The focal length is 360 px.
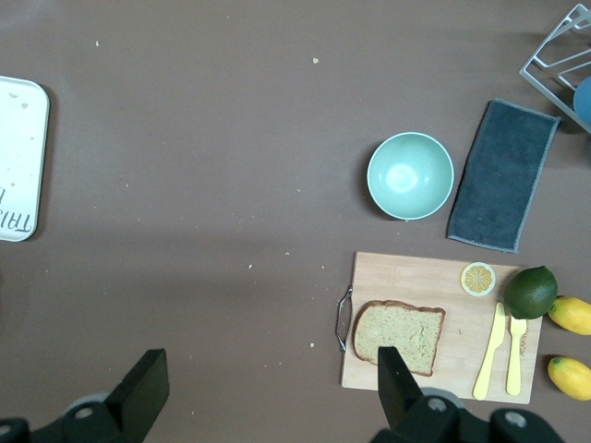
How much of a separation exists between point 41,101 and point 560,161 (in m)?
0.87

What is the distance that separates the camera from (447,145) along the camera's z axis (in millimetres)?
591

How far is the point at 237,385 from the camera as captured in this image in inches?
24.39

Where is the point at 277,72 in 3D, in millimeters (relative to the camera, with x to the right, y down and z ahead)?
(-33, -246, 582)

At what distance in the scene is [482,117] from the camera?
58.8 cm

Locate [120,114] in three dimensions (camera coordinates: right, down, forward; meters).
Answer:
(-0.293, -0.179, 0.587)

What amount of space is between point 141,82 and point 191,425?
593mm

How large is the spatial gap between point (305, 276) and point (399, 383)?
0.49 metres

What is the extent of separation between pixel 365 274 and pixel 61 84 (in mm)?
593

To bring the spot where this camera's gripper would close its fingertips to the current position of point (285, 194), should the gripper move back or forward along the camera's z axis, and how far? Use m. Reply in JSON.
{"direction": "forward", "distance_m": 0.433}

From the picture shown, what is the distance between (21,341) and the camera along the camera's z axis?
0.61 meters

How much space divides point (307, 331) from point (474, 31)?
0.57 meters

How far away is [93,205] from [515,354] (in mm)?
761

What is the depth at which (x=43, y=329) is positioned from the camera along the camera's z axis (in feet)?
2.01

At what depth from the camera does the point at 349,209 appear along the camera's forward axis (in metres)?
0.60

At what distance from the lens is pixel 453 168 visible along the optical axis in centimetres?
59.4

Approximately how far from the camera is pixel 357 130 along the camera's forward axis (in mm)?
589

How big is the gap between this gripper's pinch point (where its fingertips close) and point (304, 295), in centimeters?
45.1

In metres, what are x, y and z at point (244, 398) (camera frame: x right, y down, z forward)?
(-0.093, 0.307, 0.621)

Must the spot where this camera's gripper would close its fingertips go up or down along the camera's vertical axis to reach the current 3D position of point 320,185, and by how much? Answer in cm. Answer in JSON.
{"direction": "up", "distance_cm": 12.3}

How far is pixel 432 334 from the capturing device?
603 mm

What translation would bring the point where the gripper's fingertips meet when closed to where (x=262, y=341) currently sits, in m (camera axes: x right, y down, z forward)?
(-0.049, 0.145, 0.451)
